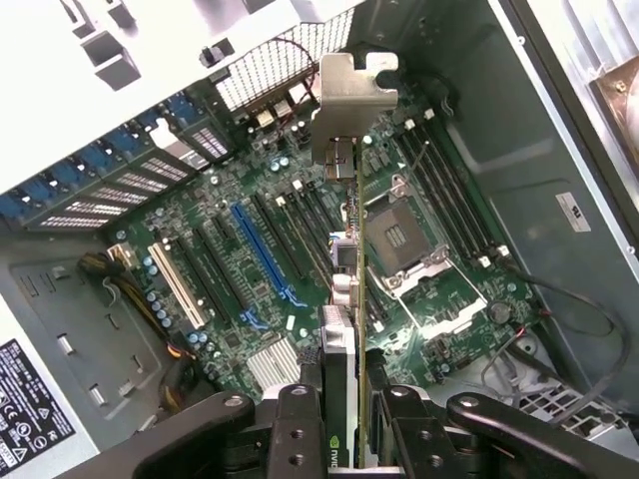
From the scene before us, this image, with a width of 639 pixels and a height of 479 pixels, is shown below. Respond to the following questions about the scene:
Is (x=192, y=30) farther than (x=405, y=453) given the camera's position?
Yes

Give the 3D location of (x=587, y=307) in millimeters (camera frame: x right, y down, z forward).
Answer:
(213, 50, 307)

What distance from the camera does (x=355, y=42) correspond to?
1.068 ft

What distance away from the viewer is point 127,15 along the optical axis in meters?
0.359

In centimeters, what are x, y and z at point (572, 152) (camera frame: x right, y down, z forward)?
(14.8, -5.4, 22.6)

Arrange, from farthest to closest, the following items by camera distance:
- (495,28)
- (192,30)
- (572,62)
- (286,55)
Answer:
(572,62)
(192,30)
(286,55)
(495,28)

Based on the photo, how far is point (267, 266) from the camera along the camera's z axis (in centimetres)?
35.8

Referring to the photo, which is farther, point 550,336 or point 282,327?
point 550,336

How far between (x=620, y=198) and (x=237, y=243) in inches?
11.37

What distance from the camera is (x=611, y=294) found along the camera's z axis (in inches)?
10.66

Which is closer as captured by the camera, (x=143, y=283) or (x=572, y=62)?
(x=143, y=283)

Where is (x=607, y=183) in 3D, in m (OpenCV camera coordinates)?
(0.168, -0.036, 0.226)

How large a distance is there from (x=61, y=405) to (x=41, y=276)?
0.289ft

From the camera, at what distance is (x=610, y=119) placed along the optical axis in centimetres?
40.3

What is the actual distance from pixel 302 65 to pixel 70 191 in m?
0.193

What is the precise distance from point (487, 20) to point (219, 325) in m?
0.316

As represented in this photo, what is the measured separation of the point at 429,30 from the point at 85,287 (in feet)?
1.083

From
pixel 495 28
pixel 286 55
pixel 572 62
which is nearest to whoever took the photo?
pixel 495 28

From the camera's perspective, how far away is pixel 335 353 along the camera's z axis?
13.4cm

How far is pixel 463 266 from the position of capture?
0.374 meters

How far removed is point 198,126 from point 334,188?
5.63 inches

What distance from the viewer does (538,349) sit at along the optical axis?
39.9 cm

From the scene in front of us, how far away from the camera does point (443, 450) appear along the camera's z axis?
0.079 metres
